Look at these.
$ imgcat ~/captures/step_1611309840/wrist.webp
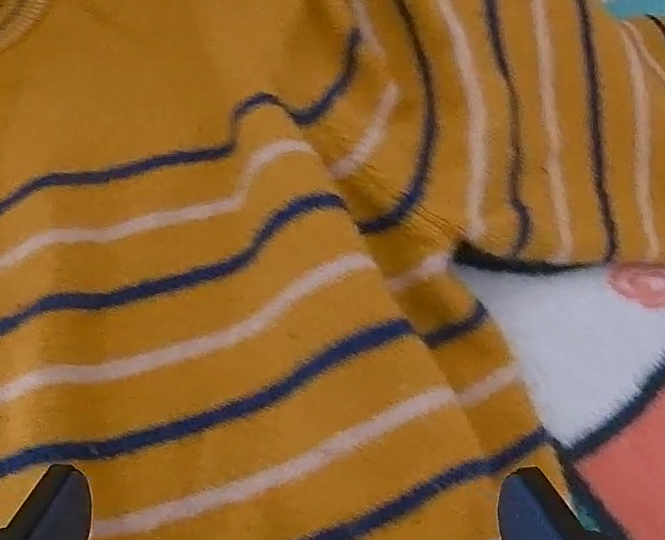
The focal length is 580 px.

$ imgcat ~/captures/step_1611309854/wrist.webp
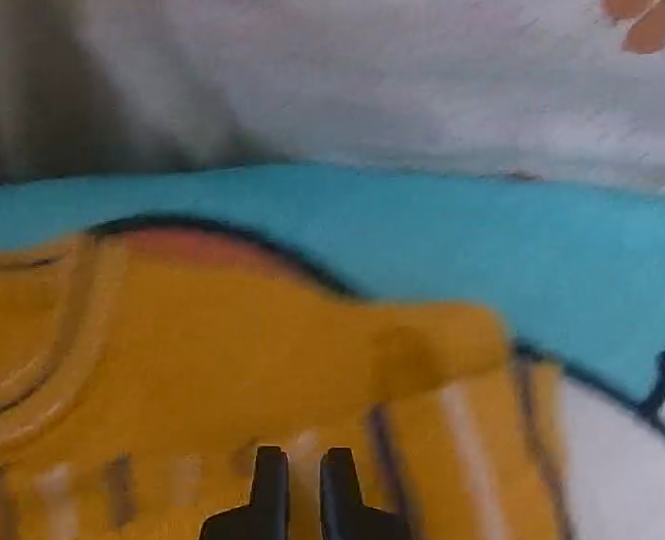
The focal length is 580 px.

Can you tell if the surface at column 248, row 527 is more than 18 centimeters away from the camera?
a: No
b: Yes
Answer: a
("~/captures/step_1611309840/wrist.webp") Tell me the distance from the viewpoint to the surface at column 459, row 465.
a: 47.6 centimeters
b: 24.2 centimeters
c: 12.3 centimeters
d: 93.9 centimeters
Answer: c
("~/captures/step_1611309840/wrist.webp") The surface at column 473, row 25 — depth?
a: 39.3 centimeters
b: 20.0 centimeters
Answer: b
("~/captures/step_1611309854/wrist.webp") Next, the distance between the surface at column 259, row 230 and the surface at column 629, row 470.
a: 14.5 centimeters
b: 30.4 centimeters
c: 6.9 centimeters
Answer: a
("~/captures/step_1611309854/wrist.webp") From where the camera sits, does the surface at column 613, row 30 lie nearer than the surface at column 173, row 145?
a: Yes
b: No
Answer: a
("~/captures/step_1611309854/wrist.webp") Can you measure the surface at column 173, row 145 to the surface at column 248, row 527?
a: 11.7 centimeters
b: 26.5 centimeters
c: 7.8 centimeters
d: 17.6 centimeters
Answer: d
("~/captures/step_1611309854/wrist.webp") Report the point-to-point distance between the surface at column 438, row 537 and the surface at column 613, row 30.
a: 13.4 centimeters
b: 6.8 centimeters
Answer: a
